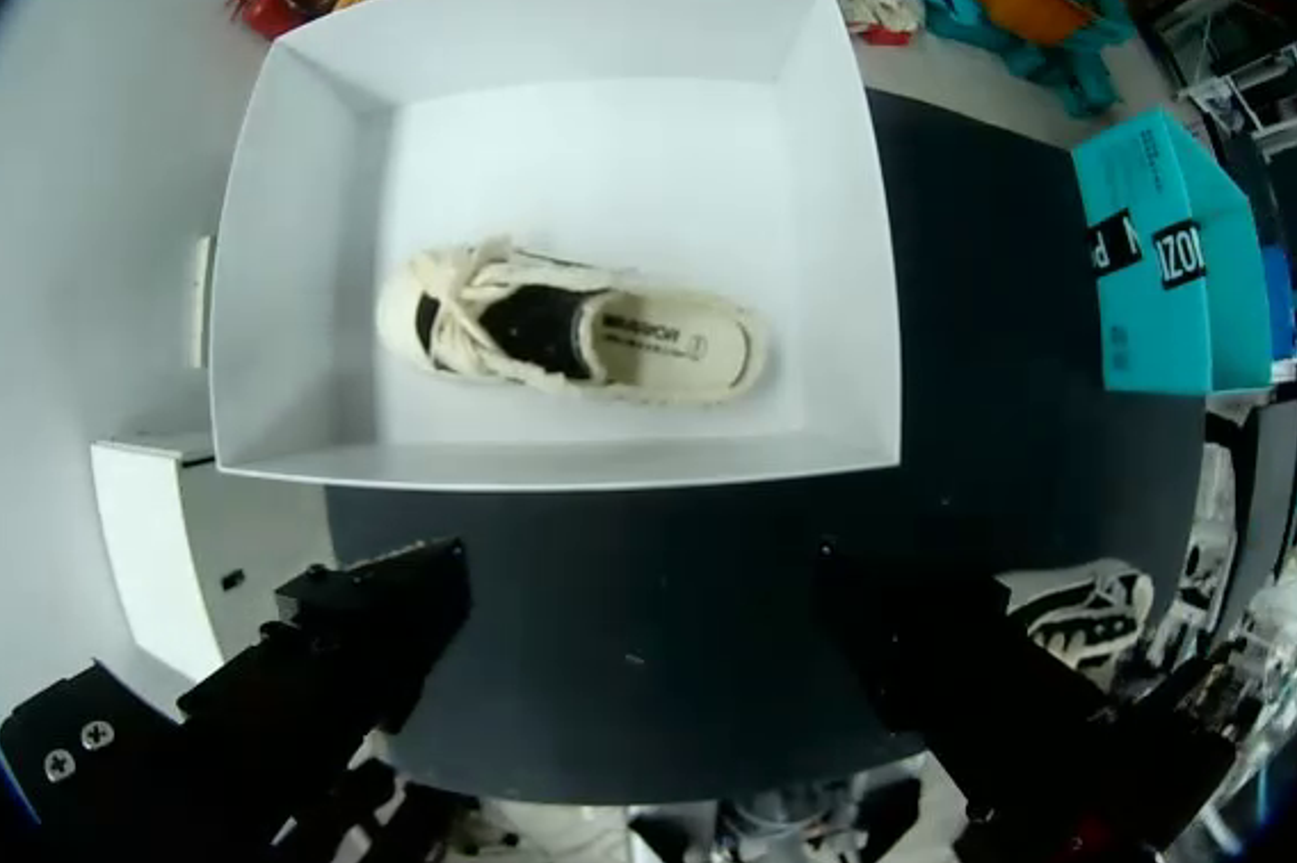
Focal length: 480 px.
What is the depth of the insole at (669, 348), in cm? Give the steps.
Actual size: about 5.9 cm
Opposite edges: (667, 388), (673, 299)
Size in the image = sqrt((673 - 667)^2 + (388 - 299)^2) = 89 px
Depth = focal length * actual size / size in the image = 480 * 5.9 / 89 = 31.8 cm
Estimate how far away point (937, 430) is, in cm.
34.6
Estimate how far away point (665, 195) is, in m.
0.338
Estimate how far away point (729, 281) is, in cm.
34.0
